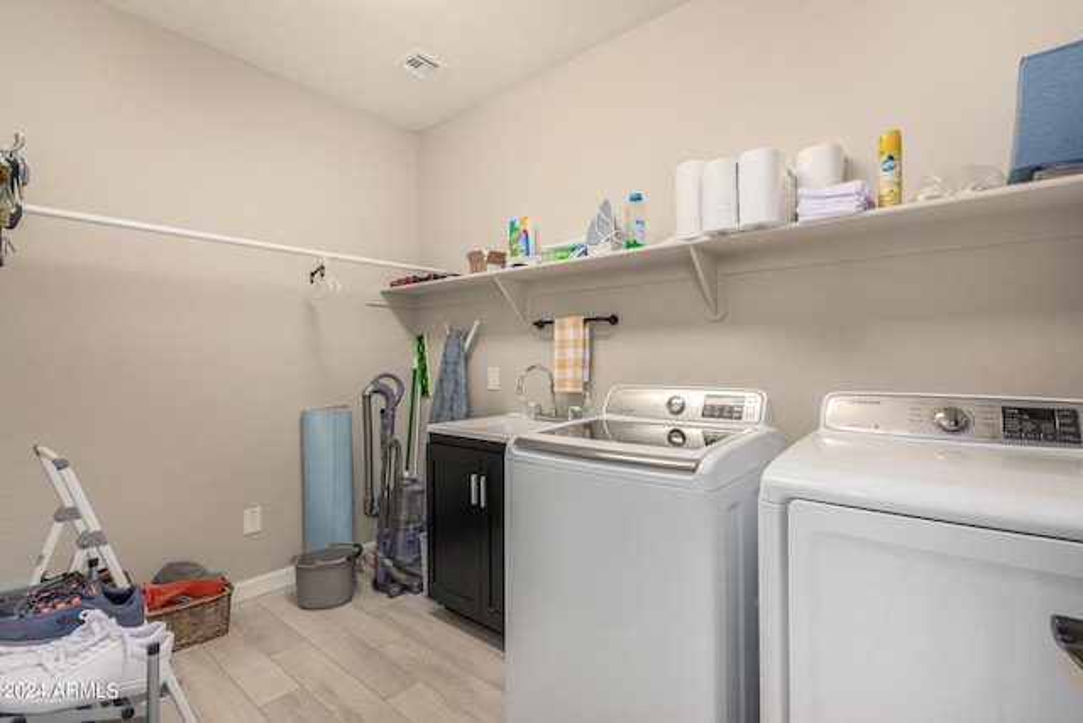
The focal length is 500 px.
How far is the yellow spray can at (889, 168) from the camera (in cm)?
145.2
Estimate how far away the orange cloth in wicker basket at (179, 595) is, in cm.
211.3
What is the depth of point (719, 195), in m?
1.63
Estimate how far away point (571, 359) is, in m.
2.38
